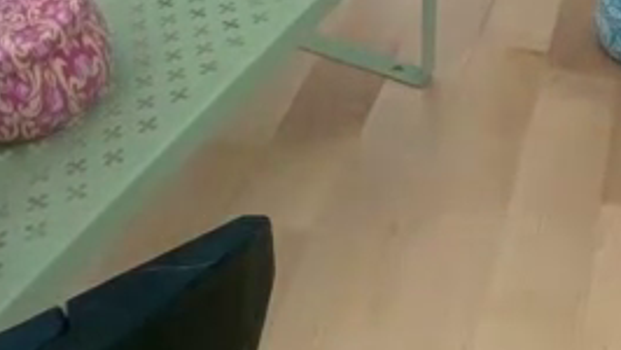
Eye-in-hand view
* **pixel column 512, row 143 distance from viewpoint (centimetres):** 42.2
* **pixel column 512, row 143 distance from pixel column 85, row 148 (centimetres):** 24.7
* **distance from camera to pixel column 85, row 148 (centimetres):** 26.2
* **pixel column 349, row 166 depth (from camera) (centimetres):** 42.6
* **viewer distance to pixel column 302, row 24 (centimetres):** 30.0
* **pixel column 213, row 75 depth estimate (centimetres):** 27.9
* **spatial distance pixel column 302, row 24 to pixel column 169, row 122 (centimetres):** 7.0
